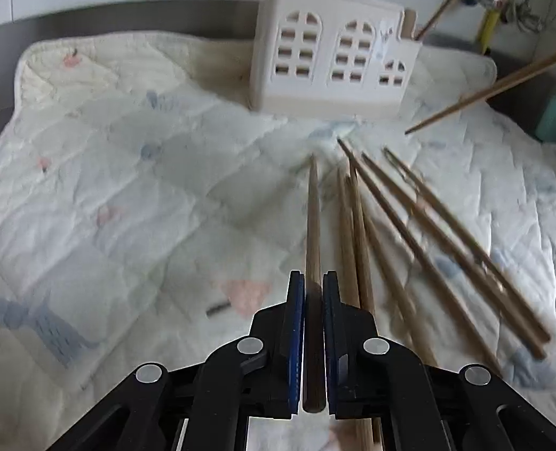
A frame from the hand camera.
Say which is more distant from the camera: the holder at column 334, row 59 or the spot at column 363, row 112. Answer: The spot at column 363, row 112.
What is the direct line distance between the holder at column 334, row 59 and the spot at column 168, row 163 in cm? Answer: 19.9 cm.
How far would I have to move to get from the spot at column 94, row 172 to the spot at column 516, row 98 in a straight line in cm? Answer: 79.3 cm.
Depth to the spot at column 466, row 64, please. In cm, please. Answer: 45.9 cm.
